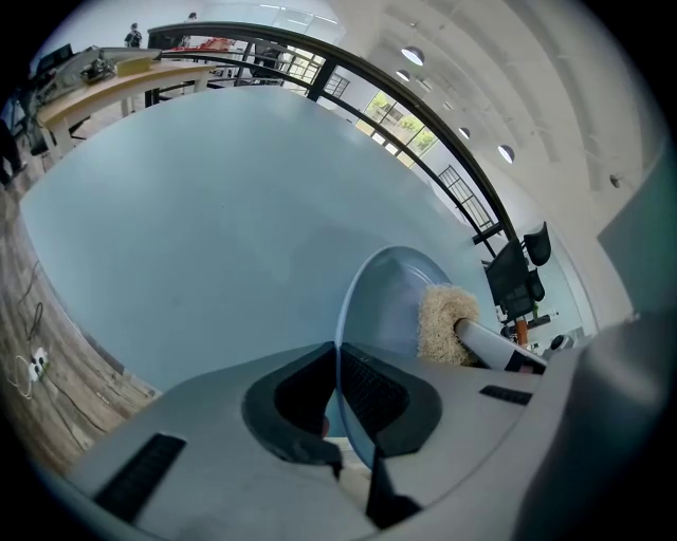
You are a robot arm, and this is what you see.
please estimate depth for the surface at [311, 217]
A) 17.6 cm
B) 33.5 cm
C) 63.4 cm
A
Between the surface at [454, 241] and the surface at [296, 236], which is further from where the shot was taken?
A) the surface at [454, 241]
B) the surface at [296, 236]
A
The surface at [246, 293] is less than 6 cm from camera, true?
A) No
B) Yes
A
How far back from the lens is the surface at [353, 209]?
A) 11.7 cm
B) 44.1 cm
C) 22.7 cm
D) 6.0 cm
C
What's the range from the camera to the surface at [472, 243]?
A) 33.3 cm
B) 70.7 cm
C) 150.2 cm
B
